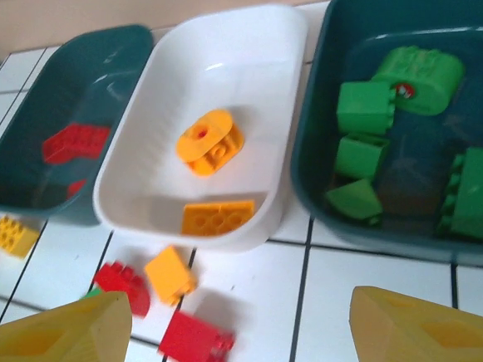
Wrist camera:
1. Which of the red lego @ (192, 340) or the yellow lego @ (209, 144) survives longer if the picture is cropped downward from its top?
the red lego
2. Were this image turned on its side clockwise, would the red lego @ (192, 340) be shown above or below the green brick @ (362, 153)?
above
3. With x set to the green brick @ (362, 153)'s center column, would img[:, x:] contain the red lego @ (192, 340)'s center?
no
